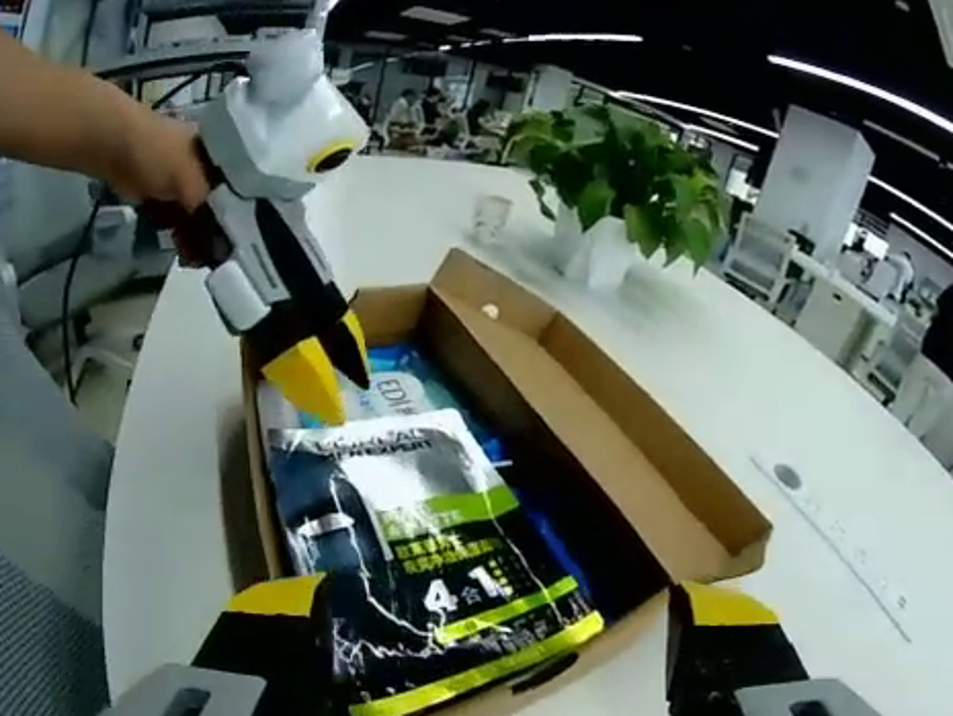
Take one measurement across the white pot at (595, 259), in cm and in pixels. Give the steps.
True size ≈ 13.4 cm
Opposite edges: (555, 244), (634, 259)
Size in the image = √((634 − 555)² + (259 − 244)²) = 80 px
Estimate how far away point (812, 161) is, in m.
3.710
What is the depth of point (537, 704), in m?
0.184
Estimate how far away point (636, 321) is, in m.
0.623
